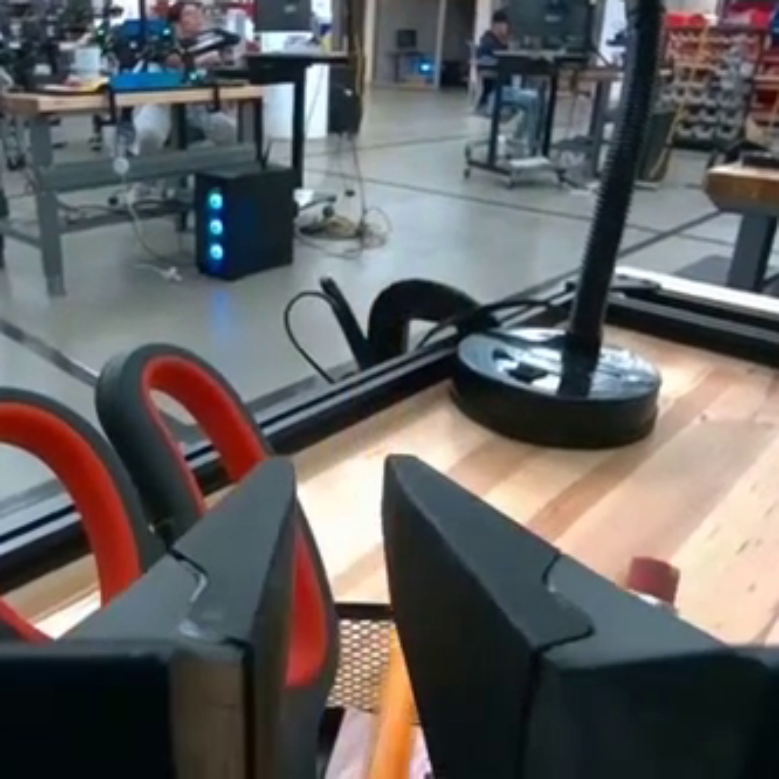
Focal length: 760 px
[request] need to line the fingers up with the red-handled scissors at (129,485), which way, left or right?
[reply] left
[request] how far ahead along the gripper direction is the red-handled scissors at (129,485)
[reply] 0.6 centimeters
